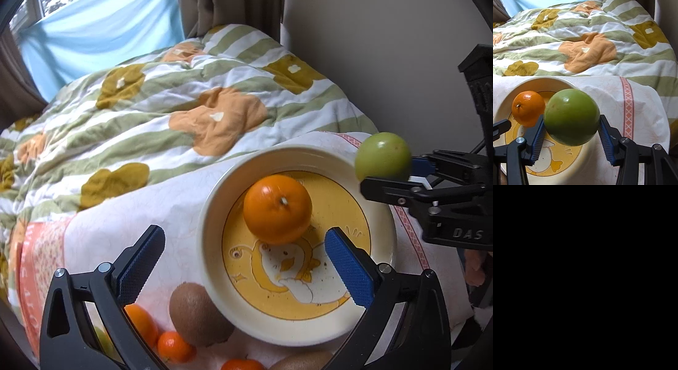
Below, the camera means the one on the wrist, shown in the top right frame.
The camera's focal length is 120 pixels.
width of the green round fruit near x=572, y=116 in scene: 5.0 cm
